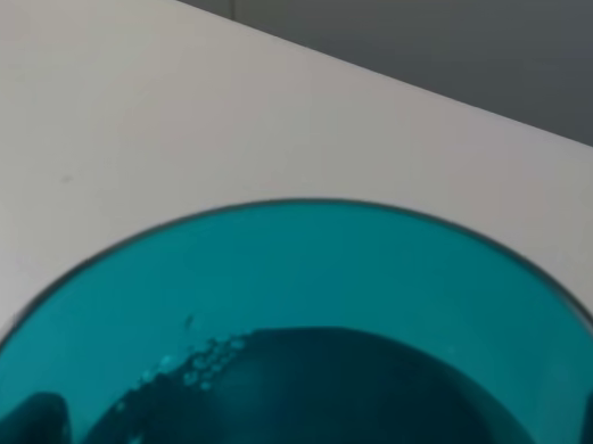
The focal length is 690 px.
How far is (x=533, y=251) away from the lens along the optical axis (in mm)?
261

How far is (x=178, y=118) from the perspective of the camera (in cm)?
35.4

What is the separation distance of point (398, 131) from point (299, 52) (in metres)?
0.104

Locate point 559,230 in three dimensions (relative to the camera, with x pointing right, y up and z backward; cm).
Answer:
(10.2, -0.3, -26.9)

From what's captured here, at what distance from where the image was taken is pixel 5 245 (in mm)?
280

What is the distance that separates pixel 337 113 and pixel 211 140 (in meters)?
0.066

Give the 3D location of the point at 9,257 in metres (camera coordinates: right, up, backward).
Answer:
(-0.111, -0.014, -0.274)

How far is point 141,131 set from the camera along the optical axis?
34.6 centimetres

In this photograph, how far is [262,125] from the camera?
34.5 cm

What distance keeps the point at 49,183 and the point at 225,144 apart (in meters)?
0.081

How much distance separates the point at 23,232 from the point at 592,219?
22.8 centimetres

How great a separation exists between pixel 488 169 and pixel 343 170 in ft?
0.210

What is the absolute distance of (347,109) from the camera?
0.353 m

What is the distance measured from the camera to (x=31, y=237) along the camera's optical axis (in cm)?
28.4

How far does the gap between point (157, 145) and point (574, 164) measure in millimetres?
191

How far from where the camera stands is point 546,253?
25.9 cm

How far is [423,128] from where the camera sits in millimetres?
335

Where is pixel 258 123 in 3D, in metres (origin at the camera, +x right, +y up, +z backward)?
(-0.019, 0.049, -0.347)
